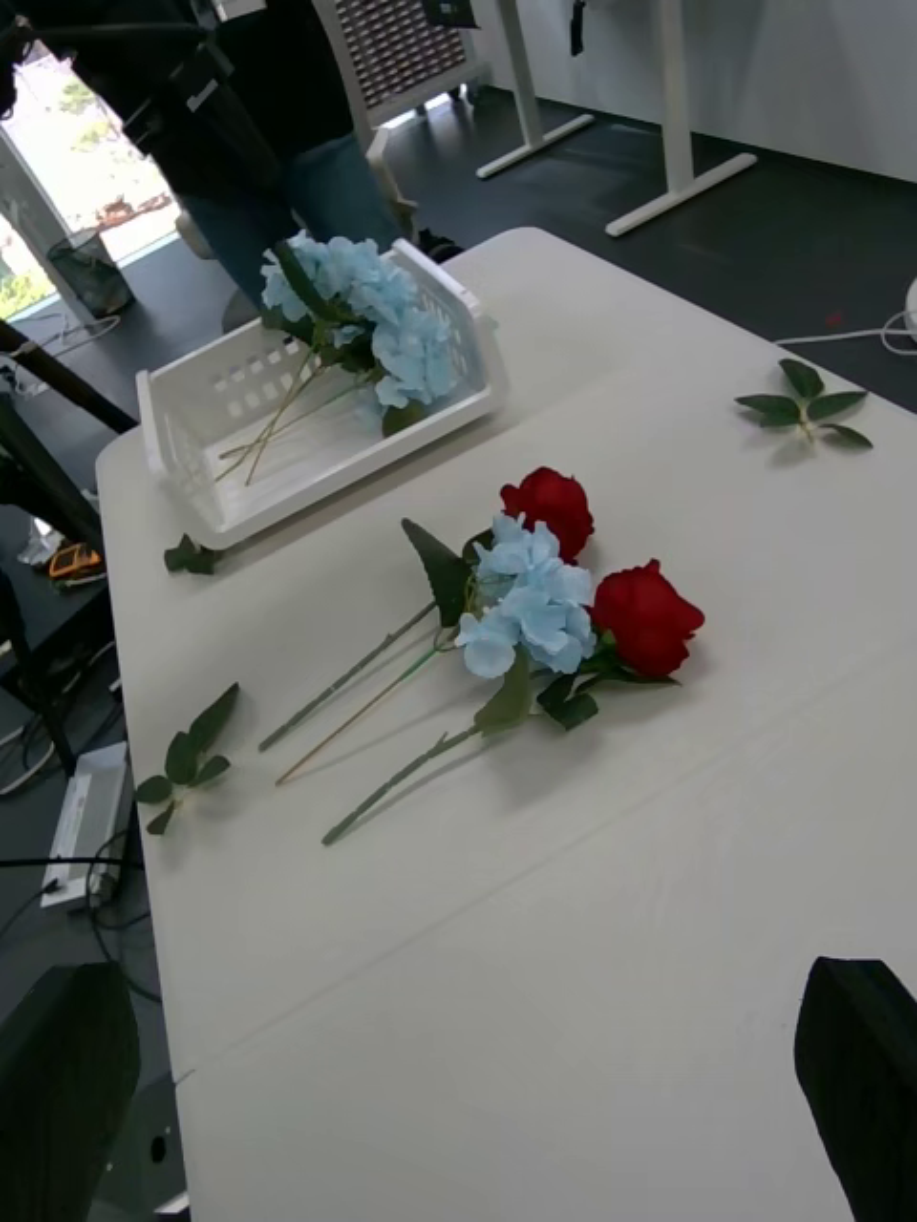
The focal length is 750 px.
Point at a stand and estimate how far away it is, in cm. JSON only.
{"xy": [677, 134], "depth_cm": 242.8}
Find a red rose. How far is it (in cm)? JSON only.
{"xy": [648, 621], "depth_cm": 51.0}
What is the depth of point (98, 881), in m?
1.469
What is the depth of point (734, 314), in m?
2.081
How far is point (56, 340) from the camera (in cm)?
379.6
